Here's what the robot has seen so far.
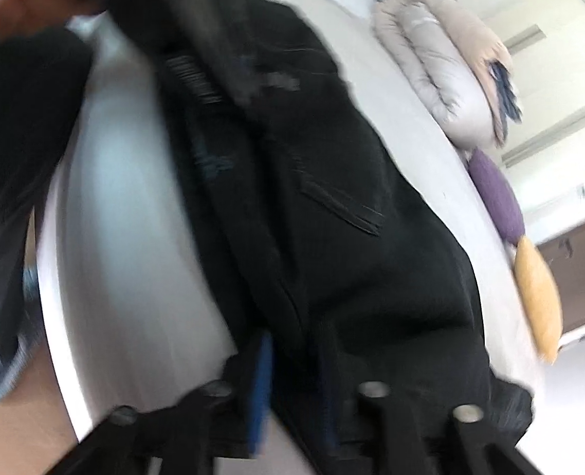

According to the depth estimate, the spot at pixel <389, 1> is ninety-eight centimetres from the camera.
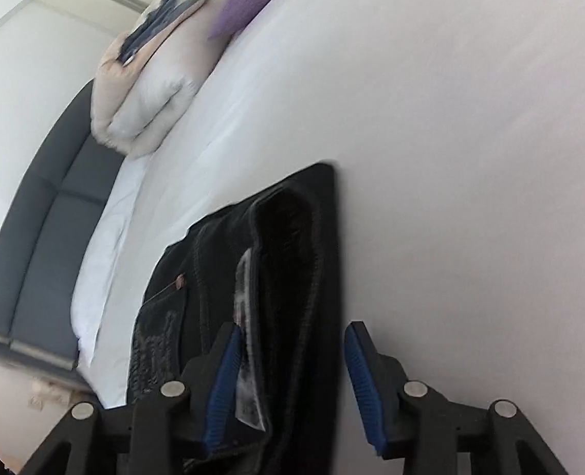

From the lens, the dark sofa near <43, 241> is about one hundred twenty-seven centimetres away.
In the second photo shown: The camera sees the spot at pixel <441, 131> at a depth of fourteen centimetres.
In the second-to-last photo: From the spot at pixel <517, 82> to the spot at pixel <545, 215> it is one hundred twenty-two centimetres.
